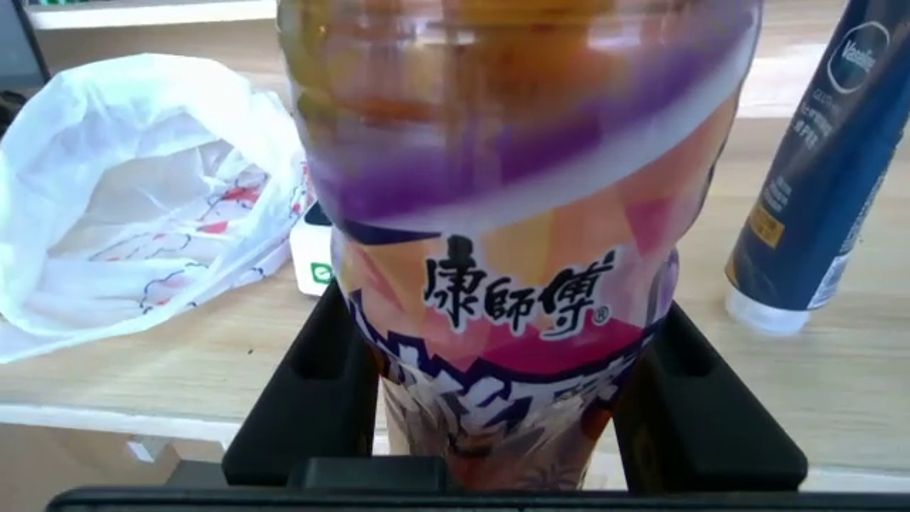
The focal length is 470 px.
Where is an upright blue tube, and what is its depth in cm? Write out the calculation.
Position in the image: (825, 171)
Edges: (781, 143), (880, 186)
Size in pixels = sqrt((880 - 781)**2 + (186 - 143)**2) = 108 px
Real size ~ 5.5 cm
Distance = focal length * real size / size in pixels = 470 * 5.5 / 108 = 23.9 cm
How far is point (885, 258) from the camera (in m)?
0.360
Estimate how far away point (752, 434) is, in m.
0.069
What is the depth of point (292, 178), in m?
0.431
